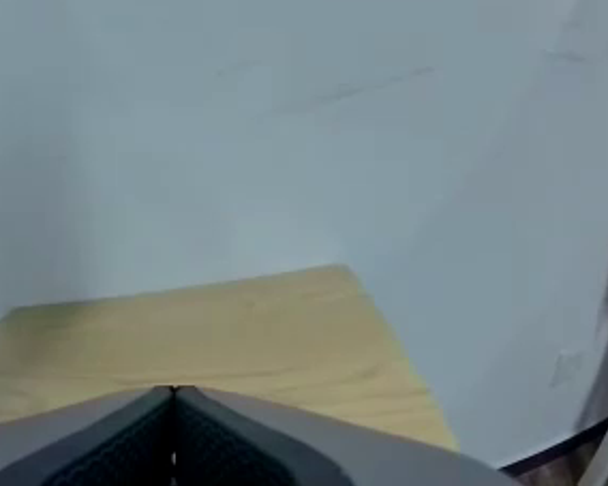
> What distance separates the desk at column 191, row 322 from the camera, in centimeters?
37.8 centimeters
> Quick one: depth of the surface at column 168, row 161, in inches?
15.6 inches
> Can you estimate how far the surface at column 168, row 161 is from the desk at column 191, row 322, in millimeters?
216 millimeters
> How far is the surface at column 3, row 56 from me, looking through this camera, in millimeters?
294 millimeters
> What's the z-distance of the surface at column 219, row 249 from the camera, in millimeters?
449 millimeters
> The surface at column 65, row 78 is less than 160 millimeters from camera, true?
nope
